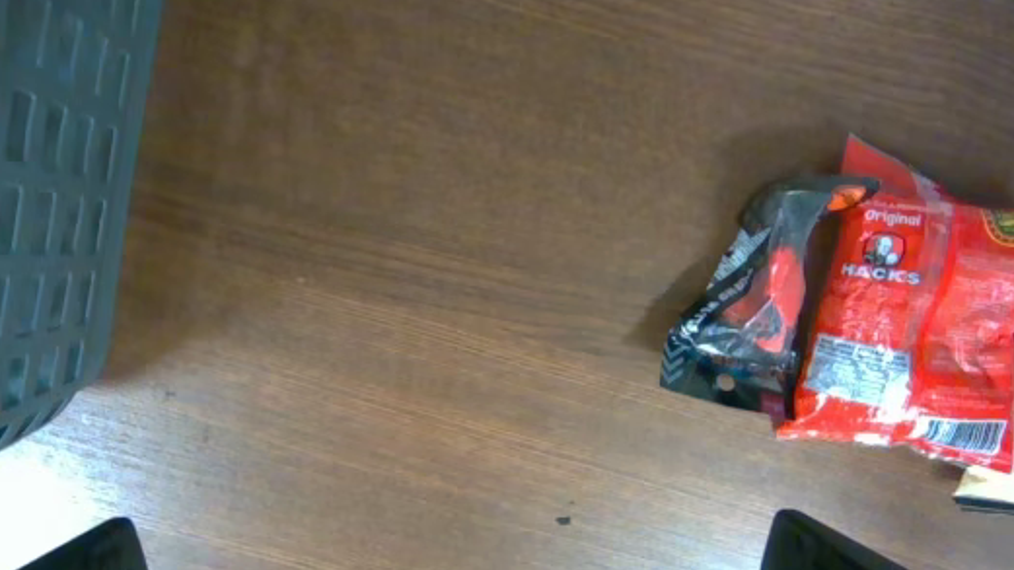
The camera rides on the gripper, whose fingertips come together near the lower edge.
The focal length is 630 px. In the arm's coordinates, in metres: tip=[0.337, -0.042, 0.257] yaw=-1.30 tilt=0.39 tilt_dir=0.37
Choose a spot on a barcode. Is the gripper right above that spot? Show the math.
Barcode: pixel (966, 434)
Going straight down, the gripper lands at: (477, 355)
Gap right in the picture: about 0.253 m
Gap up in the picture: about -0.035 m
Picture right, in the arm's axes = (cos(yaw), sin(yaw)) = (cos(-1.30), sin(-1.30)) = (0.267, -0.964)
Picture up, in the arm's axes = (-sin(yaw), cos(yaw)) = (0.964, 0.267)
Move = gap right * picture right + gap up * picture up = 0.253 * (0.267, -0.964) + (-0.035) * (0.964, 0.267) = (0.034, -0.253) m
Target = tip + move = (0.337, -0.042) + (0.034, -0.253) = (0.371, -0.295) m
Length of the move = sqrt(0.034^2 + (-0.253)^2) = 0.255 m
Lined up (within 0.02 m)? 0.255 >= 0.02, so no
